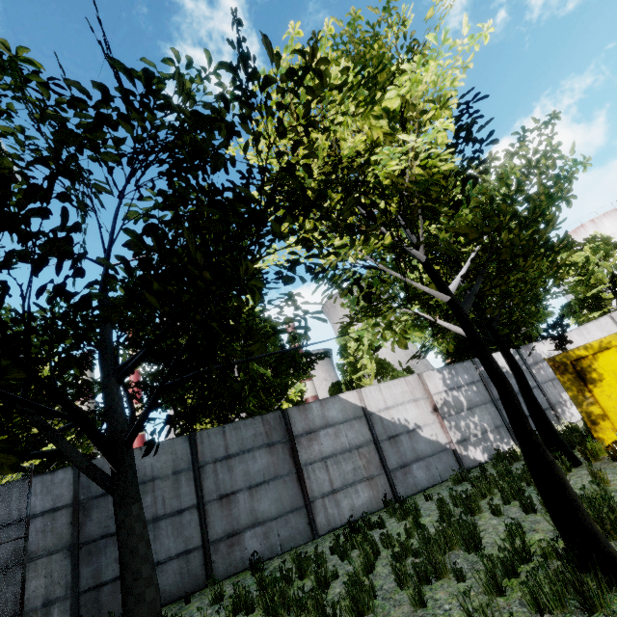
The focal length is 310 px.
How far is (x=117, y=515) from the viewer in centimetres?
308

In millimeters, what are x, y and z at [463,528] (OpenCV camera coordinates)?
(2731, 3888, 5445)

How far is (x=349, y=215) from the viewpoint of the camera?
2771mm

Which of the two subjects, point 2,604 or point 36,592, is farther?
point 36,592

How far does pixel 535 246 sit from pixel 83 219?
733 cm

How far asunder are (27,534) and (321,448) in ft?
25.2

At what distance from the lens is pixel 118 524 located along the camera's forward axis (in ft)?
10.0

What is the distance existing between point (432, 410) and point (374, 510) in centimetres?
425

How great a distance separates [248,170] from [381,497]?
10.3 metres

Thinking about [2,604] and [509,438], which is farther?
[509,438]

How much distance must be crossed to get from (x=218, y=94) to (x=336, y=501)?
10472mm

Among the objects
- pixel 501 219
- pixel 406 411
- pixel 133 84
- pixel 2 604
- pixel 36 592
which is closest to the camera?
pixel 133 84

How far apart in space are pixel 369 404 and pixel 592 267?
14.5 metres

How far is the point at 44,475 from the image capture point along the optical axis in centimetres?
798

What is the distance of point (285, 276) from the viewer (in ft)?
11.8

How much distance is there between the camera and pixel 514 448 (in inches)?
441

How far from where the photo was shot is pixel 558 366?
901 cm

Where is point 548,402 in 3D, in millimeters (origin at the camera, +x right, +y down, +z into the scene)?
(10538, 4135, 13570)

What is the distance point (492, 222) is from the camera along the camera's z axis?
5102 mm

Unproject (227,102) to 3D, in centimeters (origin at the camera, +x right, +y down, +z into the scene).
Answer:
(-78, -196, 294)

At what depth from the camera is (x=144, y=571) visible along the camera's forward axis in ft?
9.71

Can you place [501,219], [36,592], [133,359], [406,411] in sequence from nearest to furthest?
[133,359] → [501,219] → [36,592] → [406,411]

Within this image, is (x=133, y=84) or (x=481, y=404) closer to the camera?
(x=133, y=84)
